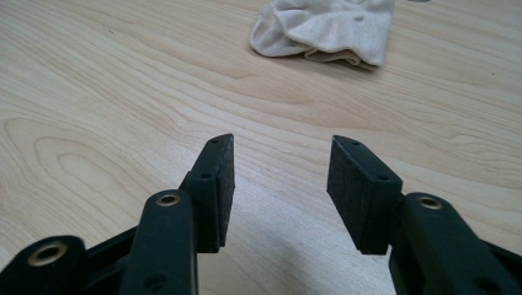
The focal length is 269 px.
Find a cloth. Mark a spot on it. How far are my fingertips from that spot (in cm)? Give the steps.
Where the fingertips would meet: at (281, 163), depth ≈ 11.2 cm
Cloth: at (327, 27), depth ≈ 21.0 cm
Ahead = object depth - fingertip depth = 21.0 - 11.2 = 9.8 cm
Right of the fingertips ≈ 4.3 cm
Down from the fingertips ≈ -10.1 cm
Total distance = √(ahead² + right² + down²) = √(9.8² + 4.3² + (-10.1)²) = 14.7 cm
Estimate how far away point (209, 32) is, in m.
0.243
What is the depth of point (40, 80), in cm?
19.4
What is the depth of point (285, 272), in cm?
12.3
